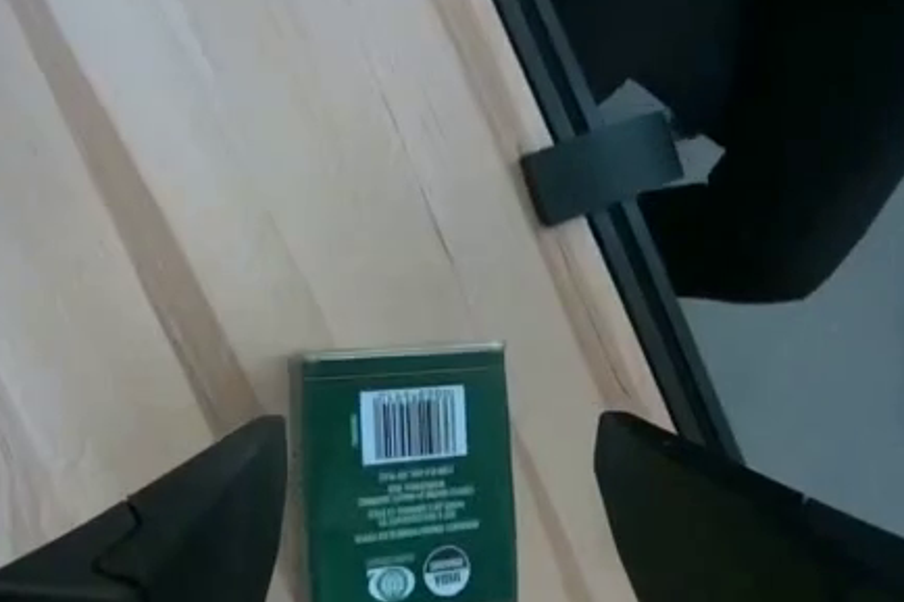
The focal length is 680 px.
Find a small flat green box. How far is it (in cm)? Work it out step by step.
Location: (409, 500)
Opposite edges: (300, 512), (514, 498)
Span in the image = sqrt((514 - 300)^2 + (512 - 498)^2) = 214 px
Real span ≈ 5.8 cm
Depth = focal length * real span / span in the image = 680 * 5.8 / 214 = 18.4 cm
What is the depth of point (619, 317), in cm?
23.4
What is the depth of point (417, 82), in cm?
21.6
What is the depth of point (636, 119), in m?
0.229
